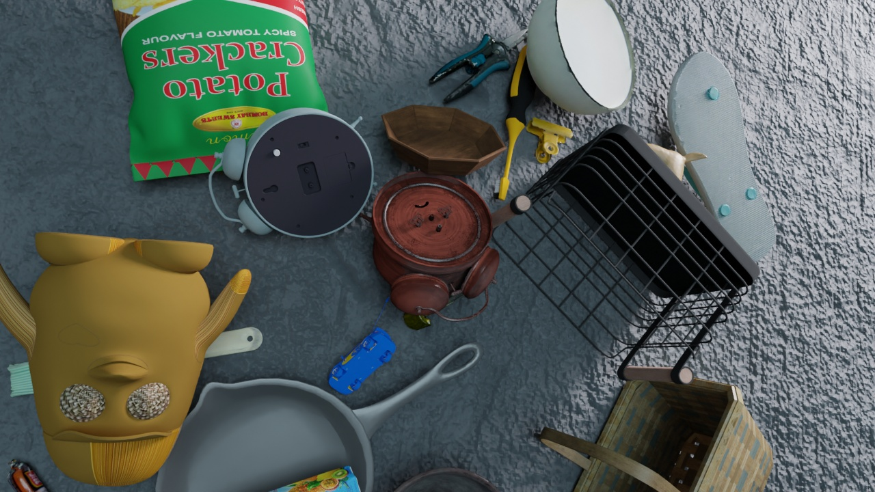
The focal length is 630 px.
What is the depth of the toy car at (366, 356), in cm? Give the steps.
Edge pixels: (334, 389), (389, 335)
Physical size across the line of sight ~ 7.9 cm
Size in pixels = sqrt((389 - 334)**2 + (389 - 335)**2) = 77 px
Depth = focal length * physical size / size in pixels = 630 * 7.9 / 77 = 64.6 cm
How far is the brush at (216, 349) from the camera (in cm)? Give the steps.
Edge pixels: (11, 381), (262, 339)
Physical size across the line of sight ~ 23.8 cm
Size in pixels = sqrt((262 - 11)**2 + (381 - 339)**2) = 254 px
Depth = focal length * physical size / size in pixels = 630 * 23.8 / 254 = 59.0 cm
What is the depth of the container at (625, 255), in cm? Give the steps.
Edge pixels: (547, 170), (707, 341)
Physical size across the line of sight ~ 24.2 cm
Size in pixels = sqrt((707 - 547)**2 + (341 - 170)**2) = 234 px
Depth = focal length * physical size / size in pixels = 630 * 24.2 / 234 = 65.2 cm
